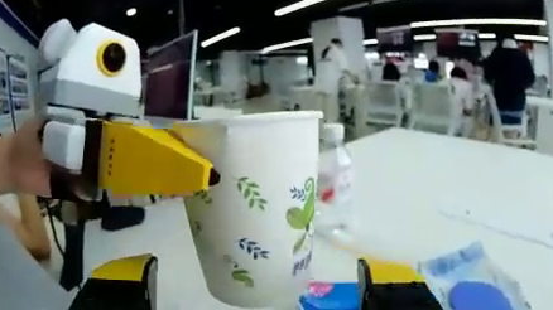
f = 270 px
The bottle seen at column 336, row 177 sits 37 cm from the camera.
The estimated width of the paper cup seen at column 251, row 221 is 5 cm.
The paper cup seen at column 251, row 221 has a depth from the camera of 9 cm.
